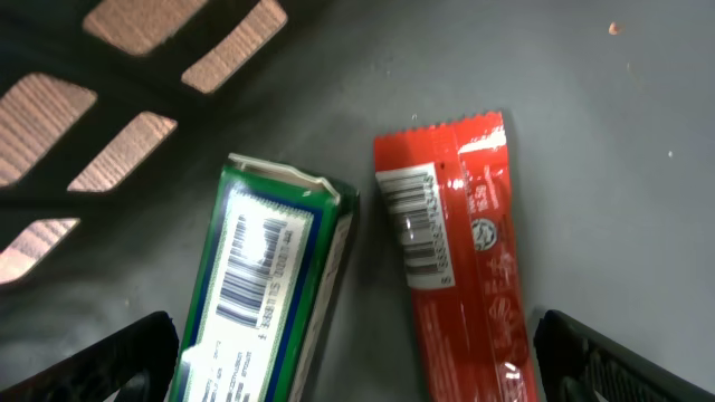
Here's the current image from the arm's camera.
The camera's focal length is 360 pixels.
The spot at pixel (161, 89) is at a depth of 7.6cm.
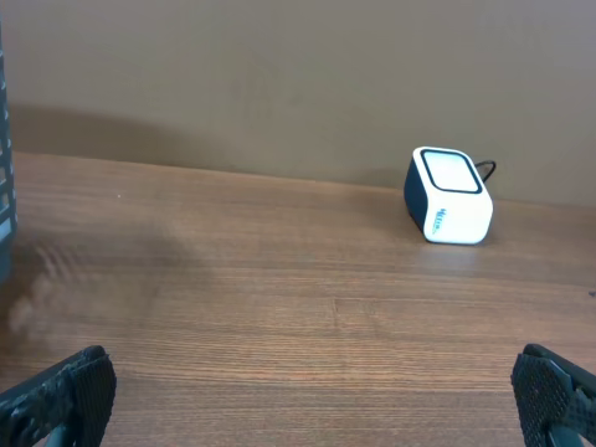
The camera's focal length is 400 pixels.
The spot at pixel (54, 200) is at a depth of 48.4cm.
